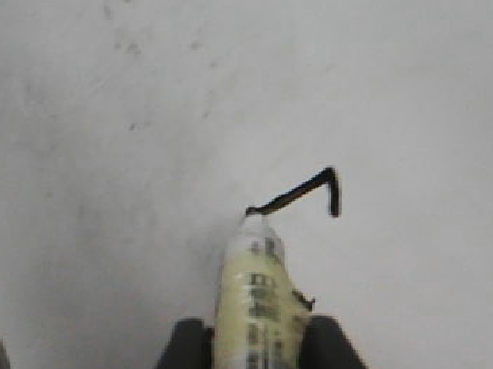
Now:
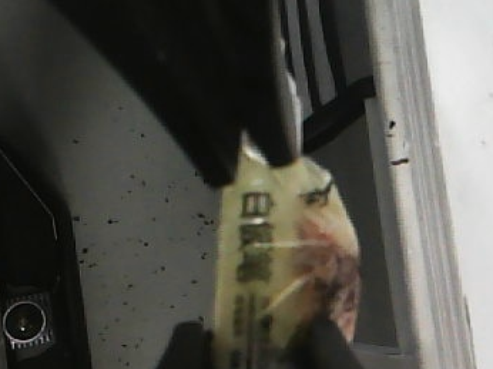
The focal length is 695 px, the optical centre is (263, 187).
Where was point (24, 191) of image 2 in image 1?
out of view
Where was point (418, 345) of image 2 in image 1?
out of view
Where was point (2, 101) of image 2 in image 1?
out of view
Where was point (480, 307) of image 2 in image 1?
[15, 345]
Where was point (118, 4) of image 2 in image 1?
moved
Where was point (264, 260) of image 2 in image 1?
moved
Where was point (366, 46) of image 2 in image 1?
out of view
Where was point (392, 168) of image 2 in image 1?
out of view
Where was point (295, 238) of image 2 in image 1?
moved
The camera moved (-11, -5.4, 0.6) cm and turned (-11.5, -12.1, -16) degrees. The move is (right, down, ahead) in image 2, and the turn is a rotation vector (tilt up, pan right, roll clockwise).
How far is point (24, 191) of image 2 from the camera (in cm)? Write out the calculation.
Match in image 1: out of view, so can't triangulate
Depth by eye ~ 94.8 cm
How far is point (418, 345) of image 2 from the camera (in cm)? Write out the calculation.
Match in image 1: out of view, so can't triangulate
Depth by eye ~ 24.7 cm
